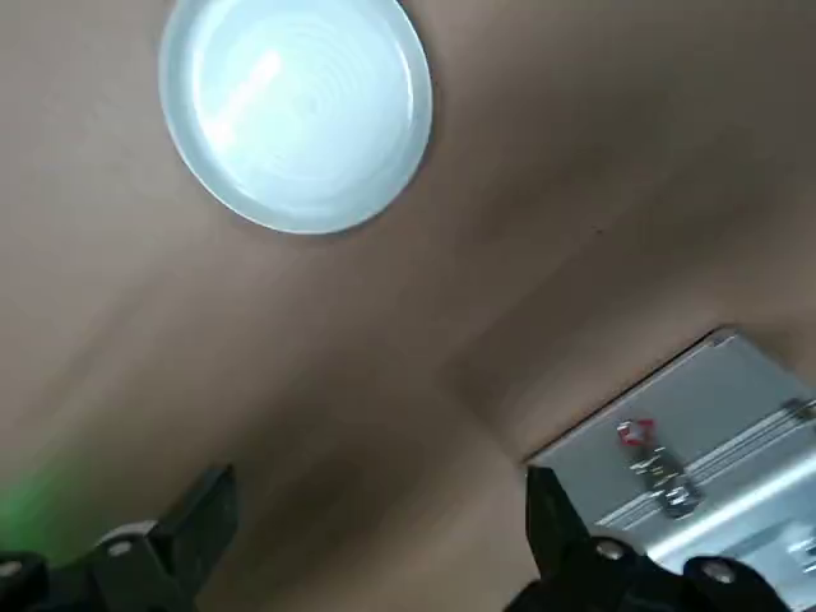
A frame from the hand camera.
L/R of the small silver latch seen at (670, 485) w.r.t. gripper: Right.
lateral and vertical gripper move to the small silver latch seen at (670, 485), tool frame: 21 centimeters to the right / 11 centimeters down.
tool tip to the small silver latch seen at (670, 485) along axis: 22 centimeters.
